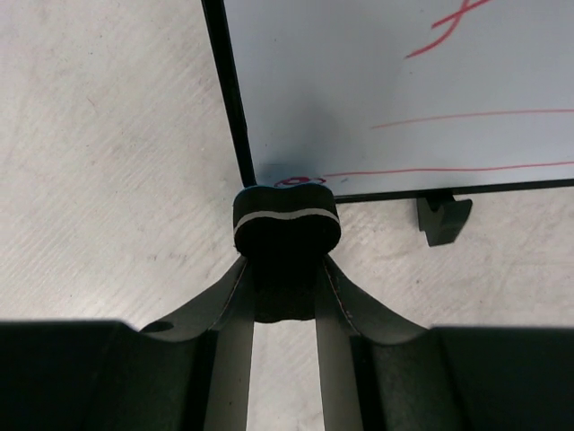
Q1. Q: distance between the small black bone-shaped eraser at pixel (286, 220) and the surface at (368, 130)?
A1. 50 millimeters

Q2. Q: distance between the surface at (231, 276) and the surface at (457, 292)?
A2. 149 millimeters

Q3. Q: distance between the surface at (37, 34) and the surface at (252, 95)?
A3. 123 millimeters

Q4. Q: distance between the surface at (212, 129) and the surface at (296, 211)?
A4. 79 millimeters

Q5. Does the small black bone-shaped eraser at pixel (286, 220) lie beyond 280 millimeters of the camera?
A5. no

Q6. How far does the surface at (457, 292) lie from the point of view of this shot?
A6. 203 millimeters

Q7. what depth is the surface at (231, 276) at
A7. 113 millimeters

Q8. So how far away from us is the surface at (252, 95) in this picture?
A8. 122 millimeters

